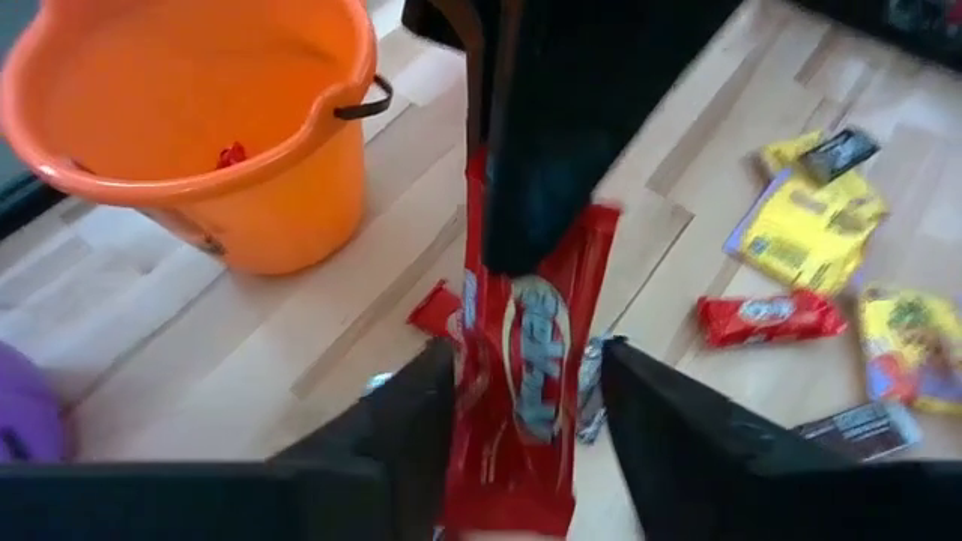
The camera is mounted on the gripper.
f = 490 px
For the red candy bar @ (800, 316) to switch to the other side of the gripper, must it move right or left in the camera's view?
left
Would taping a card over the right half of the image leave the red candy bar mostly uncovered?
no
